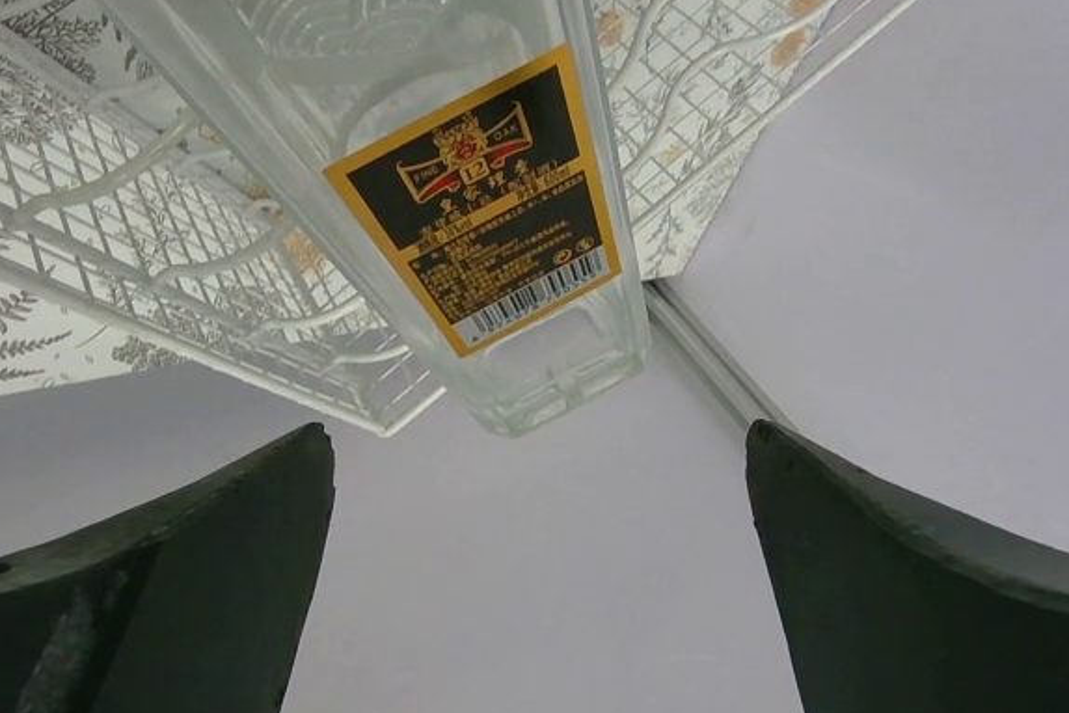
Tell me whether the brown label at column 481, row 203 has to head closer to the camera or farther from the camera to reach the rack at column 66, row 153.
Farther
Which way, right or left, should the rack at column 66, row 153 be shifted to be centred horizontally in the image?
Right
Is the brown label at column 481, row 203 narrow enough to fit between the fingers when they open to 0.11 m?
Yes
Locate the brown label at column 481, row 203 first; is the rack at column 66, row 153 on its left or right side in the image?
Left
